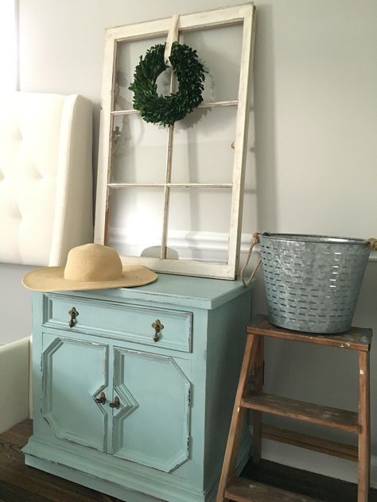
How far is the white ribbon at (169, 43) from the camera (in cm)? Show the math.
Endpoints: (178, 15), (166, 65)
True size ≈ 21.9 cm
Size in pixels = sqrt((178 - 166)^2 + (65 - 15)^2) = 51 px
Focal length ≈ 450 px
Depth = focal length * true size / size in pixels = 450 * 21.9 / 51 = 193.2 cm
